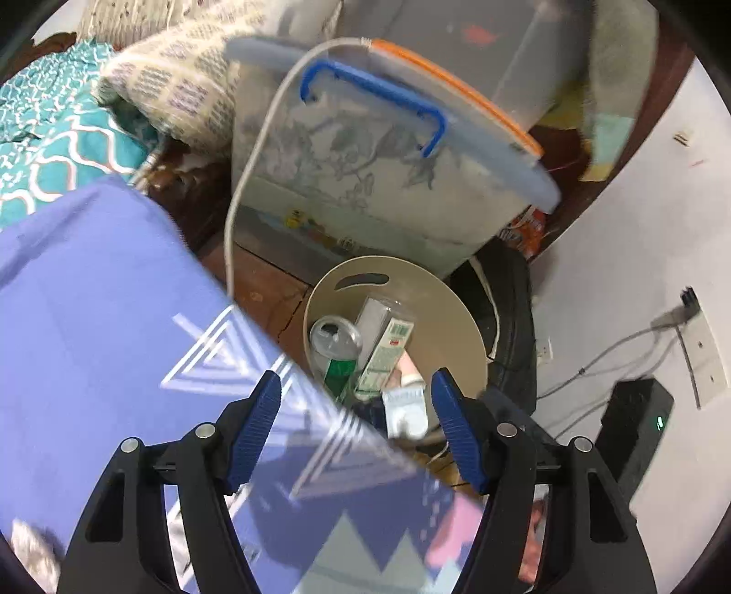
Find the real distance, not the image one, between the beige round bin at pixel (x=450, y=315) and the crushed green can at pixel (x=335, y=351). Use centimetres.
16.8 centimetres.
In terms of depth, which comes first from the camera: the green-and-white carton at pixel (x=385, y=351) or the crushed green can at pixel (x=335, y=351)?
The crushed green can.
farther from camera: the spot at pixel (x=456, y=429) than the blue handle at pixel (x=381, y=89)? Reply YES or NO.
NO.
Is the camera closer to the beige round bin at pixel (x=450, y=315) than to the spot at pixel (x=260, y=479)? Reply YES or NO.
NO.
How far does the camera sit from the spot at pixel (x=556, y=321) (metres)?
0.795 metres.
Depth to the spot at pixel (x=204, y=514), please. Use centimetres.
4.2 centimetres.
